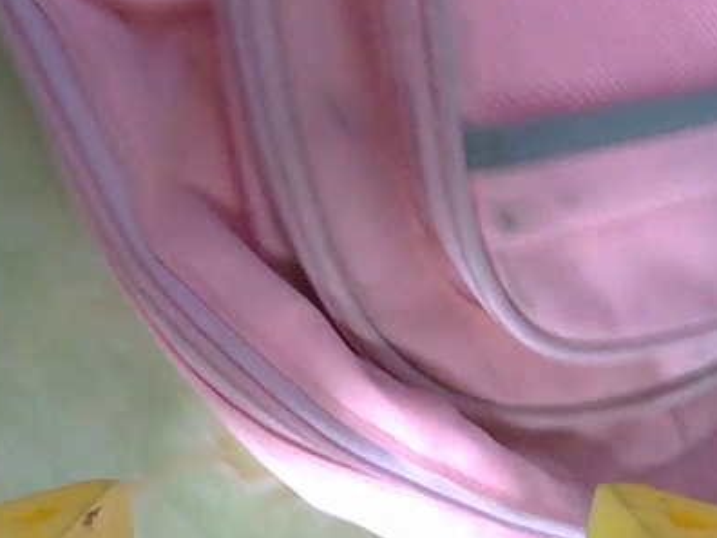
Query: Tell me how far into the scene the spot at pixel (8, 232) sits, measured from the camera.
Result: ~0.158 m.
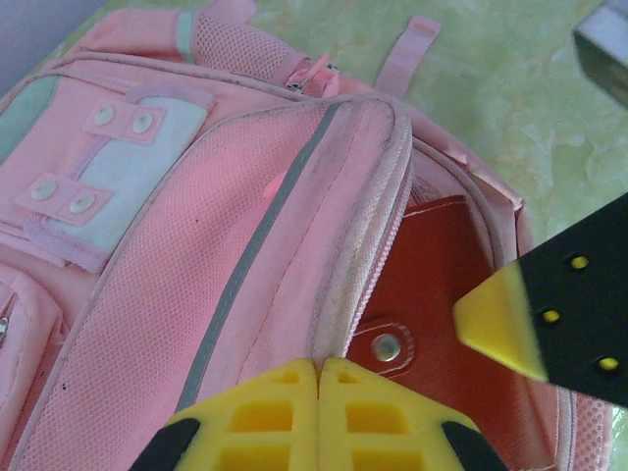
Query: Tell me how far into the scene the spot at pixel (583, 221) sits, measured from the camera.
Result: ~0.104 m.
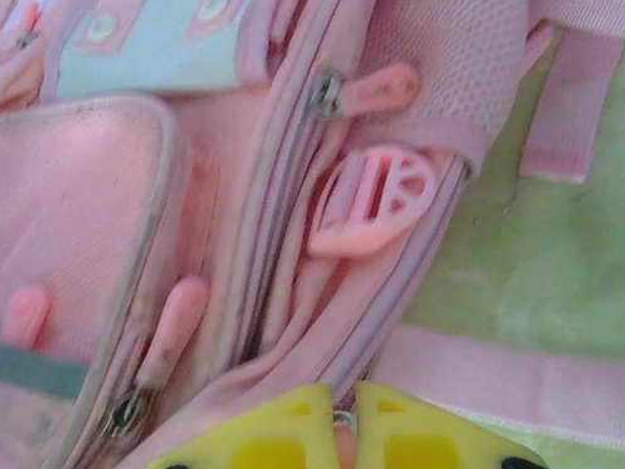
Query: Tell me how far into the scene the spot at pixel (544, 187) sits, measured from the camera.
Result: ~0.186 m.
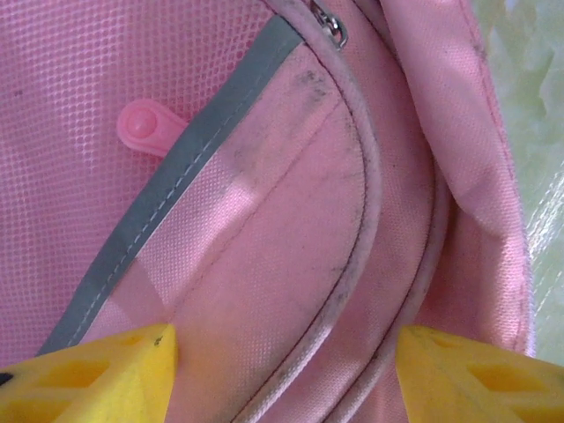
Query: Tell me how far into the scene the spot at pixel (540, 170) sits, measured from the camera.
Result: ~0.155 m.
